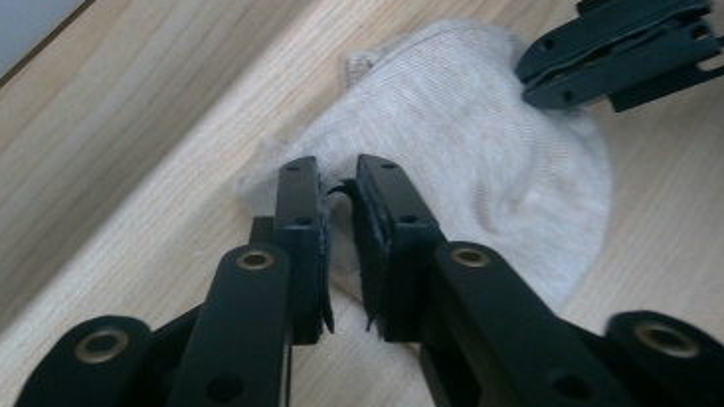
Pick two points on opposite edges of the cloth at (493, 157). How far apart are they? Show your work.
Real size ~ 7.3 cm
Edge pixels: (331, 106), (610, 194)
Size in the image = sqrt((610 - 331)**2 + (194 - 106)**2) = 293 px
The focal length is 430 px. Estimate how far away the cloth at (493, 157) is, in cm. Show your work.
Depth = focal length * real size / size in the image = 430 * 7.3 / 293 = 10.7 cm
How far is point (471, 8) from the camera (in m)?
0.14
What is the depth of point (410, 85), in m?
0.10
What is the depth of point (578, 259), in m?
0.10
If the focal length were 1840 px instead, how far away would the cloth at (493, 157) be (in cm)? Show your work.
Depth = focal length * real size / size in the image = 1840 * 7.3 / 293 = 45.8 cm
